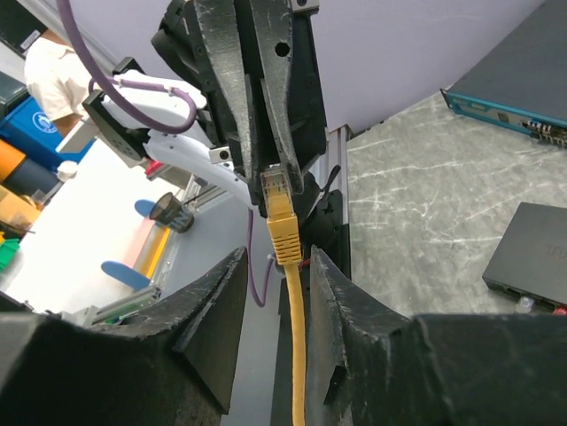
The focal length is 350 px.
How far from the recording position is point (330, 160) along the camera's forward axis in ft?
2.326

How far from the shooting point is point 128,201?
2.439 meters

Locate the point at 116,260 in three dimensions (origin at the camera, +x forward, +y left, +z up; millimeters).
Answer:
(2259, 1132, -320)

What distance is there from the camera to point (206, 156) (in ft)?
1.598

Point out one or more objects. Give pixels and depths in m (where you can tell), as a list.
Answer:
- yellow plug (283, 222): 0.158 m
- yellow cable (297, 355)
- marble table (425, 177): 0.525 m
- small black box (532, 253): 0.343 m

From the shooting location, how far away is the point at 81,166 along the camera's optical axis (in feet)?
7.629

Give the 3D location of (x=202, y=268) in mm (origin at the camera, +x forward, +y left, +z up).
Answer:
(780, 196, -128)

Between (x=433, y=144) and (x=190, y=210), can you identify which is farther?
(x=190, y=210)

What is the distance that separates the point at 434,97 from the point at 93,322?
952 millimetres

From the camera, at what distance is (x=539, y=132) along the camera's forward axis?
424mm

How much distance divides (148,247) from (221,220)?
1.798 metres

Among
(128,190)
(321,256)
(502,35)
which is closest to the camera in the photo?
(321,256)

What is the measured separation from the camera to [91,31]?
25.96 inches

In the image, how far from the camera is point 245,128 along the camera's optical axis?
161 millimetres

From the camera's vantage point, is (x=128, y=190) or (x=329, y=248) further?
(x=128, y=190)

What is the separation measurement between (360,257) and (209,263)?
0.387 metres

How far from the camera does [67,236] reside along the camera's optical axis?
6.972 feet

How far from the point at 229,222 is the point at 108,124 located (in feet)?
1.333
